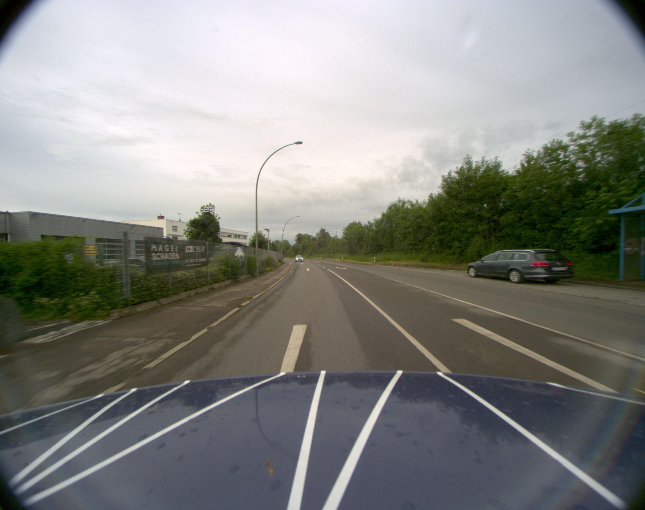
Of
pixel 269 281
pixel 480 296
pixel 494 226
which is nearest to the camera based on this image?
pixel 480 296

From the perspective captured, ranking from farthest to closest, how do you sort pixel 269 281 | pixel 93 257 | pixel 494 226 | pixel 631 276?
pixel 494 226
pixel 269 281
pixel 631 276
pixel 93 257

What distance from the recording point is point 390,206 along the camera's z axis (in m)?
36.5

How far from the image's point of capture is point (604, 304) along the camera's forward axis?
6.45 meters

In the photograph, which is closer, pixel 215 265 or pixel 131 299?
pixel 131 299

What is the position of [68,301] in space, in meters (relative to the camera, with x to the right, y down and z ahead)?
(-6.36, 1.10, 5.63)

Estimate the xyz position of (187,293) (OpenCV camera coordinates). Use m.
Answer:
(-4.96, 1.30, 8.23)

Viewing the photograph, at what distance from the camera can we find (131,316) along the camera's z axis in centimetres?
570

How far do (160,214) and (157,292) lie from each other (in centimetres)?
6587

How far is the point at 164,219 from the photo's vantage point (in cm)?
5273

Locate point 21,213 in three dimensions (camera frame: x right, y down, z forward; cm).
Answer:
(-3071, -450, 2301)

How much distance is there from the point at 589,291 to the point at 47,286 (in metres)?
17.2

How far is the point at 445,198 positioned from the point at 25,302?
78.9 feet

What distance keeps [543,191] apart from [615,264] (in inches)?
192

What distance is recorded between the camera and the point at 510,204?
15544 millimetres

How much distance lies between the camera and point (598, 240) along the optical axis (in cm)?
1155

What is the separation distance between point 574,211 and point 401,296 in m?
12.4

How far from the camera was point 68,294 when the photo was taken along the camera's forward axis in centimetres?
572

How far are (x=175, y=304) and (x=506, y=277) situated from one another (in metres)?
13.6

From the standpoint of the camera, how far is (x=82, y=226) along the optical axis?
26.9 meters

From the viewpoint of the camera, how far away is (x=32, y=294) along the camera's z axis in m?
5.86

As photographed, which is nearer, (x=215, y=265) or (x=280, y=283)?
(x=215, y=265)

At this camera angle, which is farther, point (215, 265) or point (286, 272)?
point (286, 272)
